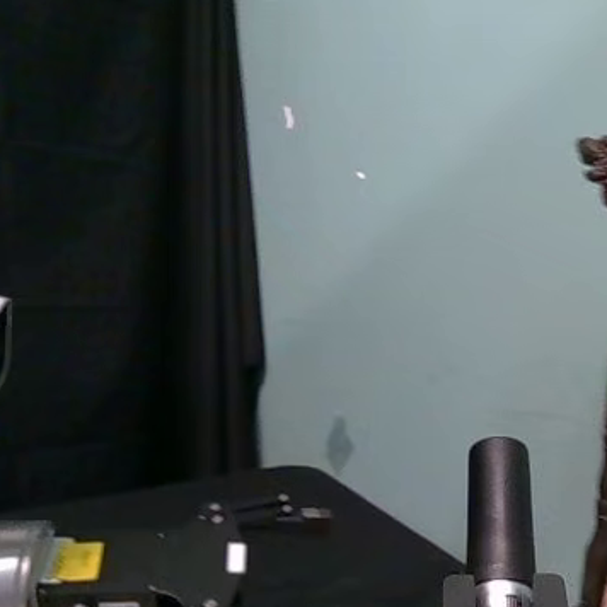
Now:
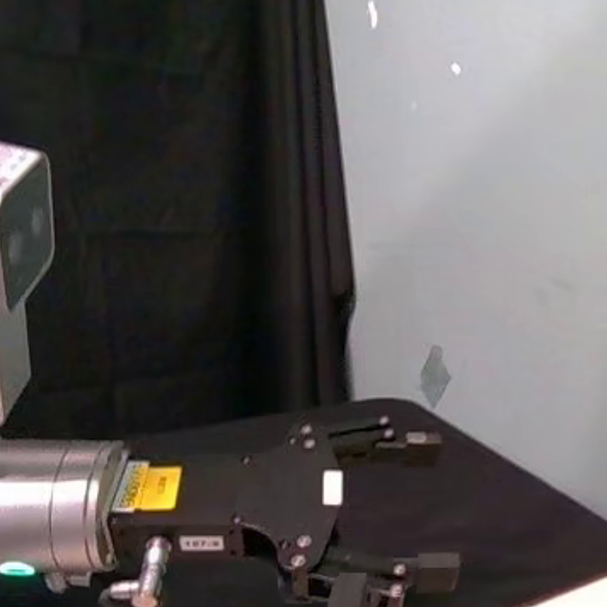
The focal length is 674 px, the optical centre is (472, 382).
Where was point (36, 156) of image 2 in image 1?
[3, 300]
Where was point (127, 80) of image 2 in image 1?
[48, 165]
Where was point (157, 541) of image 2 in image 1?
out of view
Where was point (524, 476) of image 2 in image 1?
[416, 540]
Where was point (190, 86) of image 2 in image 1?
[111, 171]
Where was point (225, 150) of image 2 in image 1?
[143, 231]
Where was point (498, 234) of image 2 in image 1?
[395, 322]
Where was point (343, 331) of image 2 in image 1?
[253, 400]
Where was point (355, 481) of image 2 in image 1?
[257, 550]
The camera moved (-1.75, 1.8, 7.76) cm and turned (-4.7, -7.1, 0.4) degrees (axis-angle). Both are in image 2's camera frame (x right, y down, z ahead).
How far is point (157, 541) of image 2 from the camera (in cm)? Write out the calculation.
Match in image 1: out of view, so can't triangulate
Depth: about 28.6 cm
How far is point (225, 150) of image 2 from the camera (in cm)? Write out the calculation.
Match in image 1: (143, 231)
Lens distortion: small
Corrected for the turn = (143, 231) rotated by (4.7, 7.1, -0.4) degrees = (234, 183)
Parallax in y = 183 - 150 = 33 px
Pixels from centre = 183 - 382 = -199 px
Depth = (focal length * move down - pixels from centre * move ahead) / parallax = (674 * 1.8 - (-199) * 7.76) / 33 = (1213.2 - (-1544.24)) / 33 = 2757.44 / 33 = 83.6 cm
